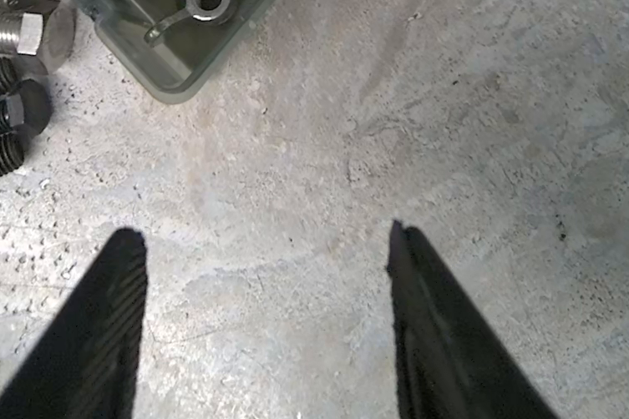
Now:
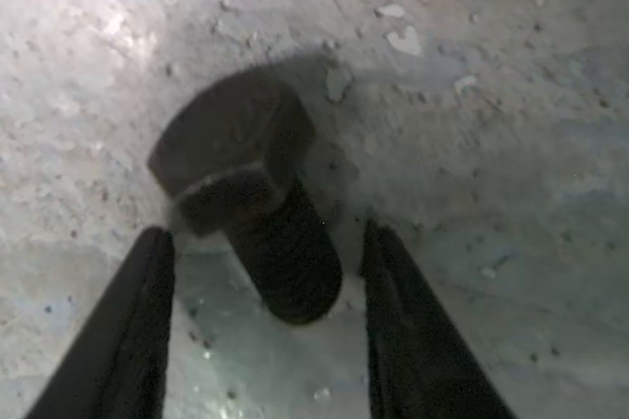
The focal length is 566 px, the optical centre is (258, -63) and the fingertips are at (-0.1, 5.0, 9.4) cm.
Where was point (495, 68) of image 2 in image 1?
[56, 173]
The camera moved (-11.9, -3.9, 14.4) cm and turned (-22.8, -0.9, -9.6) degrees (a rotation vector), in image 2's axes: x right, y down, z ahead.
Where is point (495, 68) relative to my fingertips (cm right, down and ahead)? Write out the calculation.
In image 1: (56, 173)
Lens distortion: small
With the camera's turn undone = (56, 173) rotated by (22.8, 0.9, 9.6) degrees = (63, -97)
Parallax in x = 63 − 495 = -432 px
Pixels from centre = 63 − 258 = -195 px
Depth = (focal length × move right − pixels from centre × move ahead) / parallax = (566 × (-11.9) − (-195) × 14.4) / (-432) = (-6735.4 − (-2808)) / (-432) = -3927.4 / (-432) = 9.1 cm
Right of the camera = (x − centre x) × depth / focal length = (495 − 258) × 9.1 / 566 = 3.8 cm
Down from the camera = (y − centre y) × depth / focal length = (68 − (-63)) × 9.1 / 566 = 2.1 cm
Offset = (right, down, depth) − fingertips = (3.8, 2.1, 9.1) − (-0.1, 5.0, 9.4) = (3.9, -2.9, -0.3) cm
Between the fingers? no
